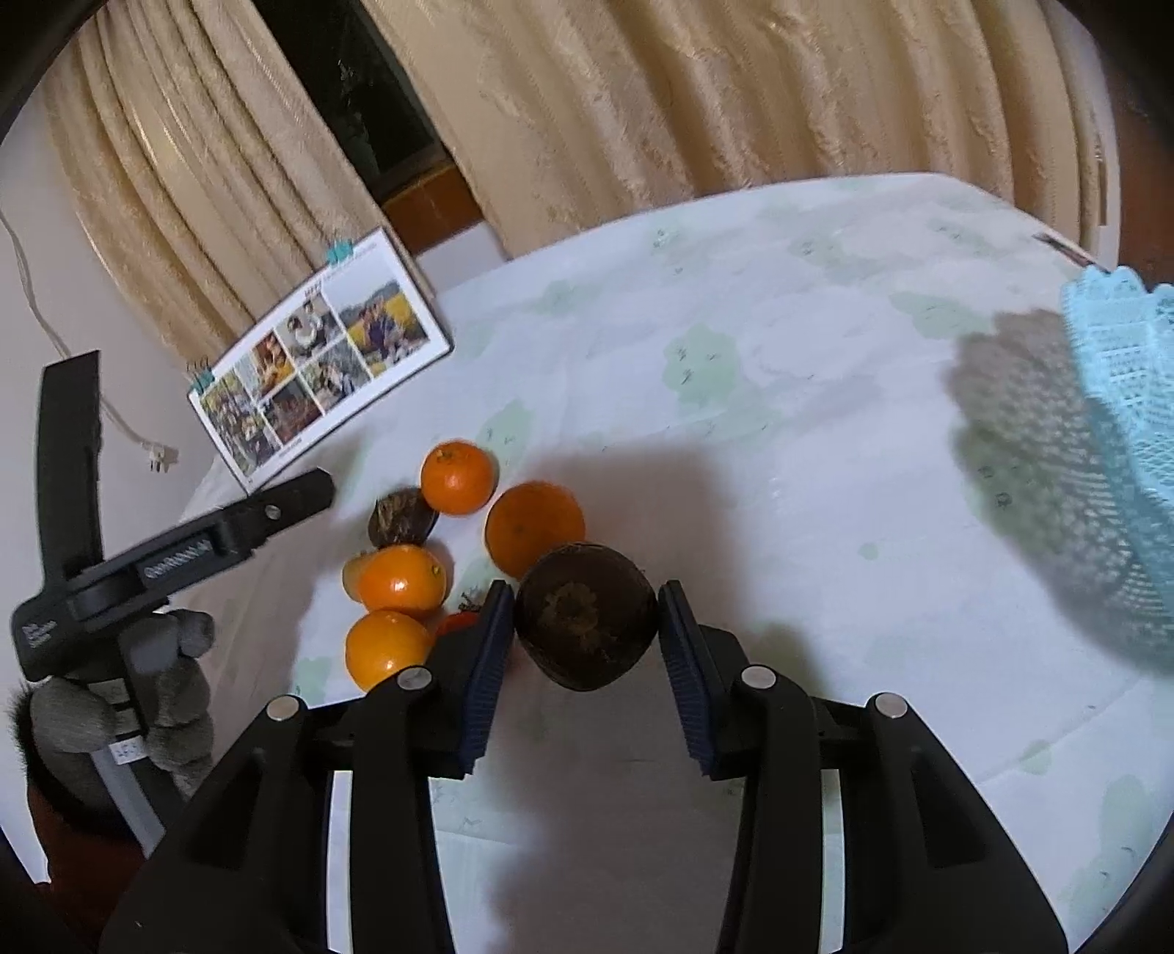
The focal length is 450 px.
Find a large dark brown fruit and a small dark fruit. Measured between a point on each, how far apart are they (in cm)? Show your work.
Large dark brown fruit: pixel (584, 623), depth ≈ 11.3 cm
Small dark fruit: pixel (403, 516), depth ≈ 22.1 cm
Gap across the image ≈ 9.5 cm
Depth gap = 22.1 − 11.3 = 10.8 cm
Total distance = √(gap across the image² + depth gap²) = √(9.5² + 10.8²) = 14.4 cm
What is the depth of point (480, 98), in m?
0.461
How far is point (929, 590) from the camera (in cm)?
11.0
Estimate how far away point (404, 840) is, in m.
0.041
